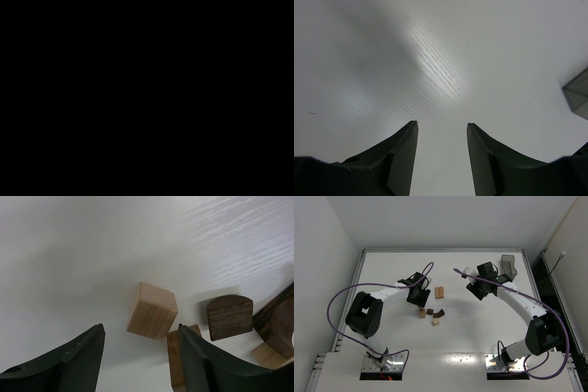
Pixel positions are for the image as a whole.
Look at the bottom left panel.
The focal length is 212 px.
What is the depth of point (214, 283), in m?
0.168
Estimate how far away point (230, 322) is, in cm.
16.4
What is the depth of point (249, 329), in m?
0.168
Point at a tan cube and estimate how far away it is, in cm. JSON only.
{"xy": [151, 311], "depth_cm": 14.7}
